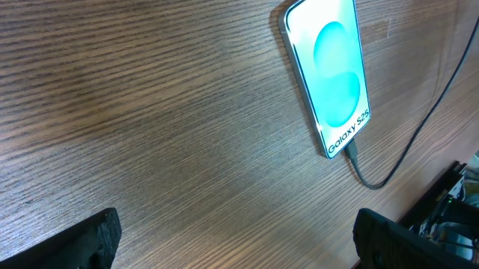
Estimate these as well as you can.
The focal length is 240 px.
- Determine the lateral and vertical displacement of the end effector required to align it with the phone in the end effector's frame. Use a full sentence.
- The gripper is lined up with the phone once it moves 5.6 centimeters right and 6.9 centimeters up.
- Would the gripper still be short of the phone after advancing 5 centimeters in the direction it points? (yes/no)
- yes
